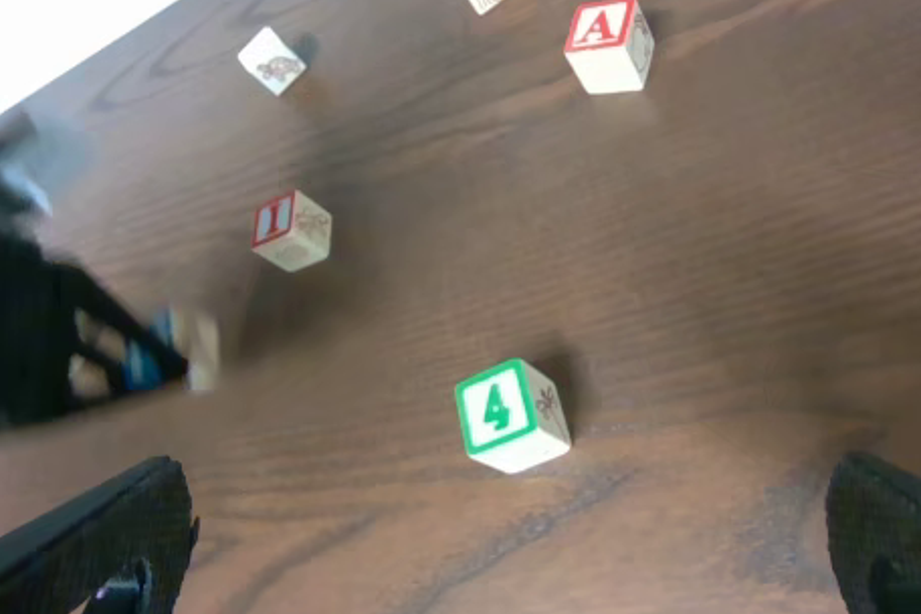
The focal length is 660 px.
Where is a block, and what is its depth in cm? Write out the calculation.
Location: (507, 398)
Endpoints: (496, 368), (525, 467)
Apparent size = sqrt((525 - 496)**2 + (467 - 368)**2) = 103 px
Physical size ~ 3.9 cm
Distance from the camera = focal length * physical size / apparent size = 660 * 3.9 / 103 = 25.0 cm
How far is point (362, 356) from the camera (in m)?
0.32
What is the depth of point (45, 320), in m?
0.23
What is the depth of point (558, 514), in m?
0.24
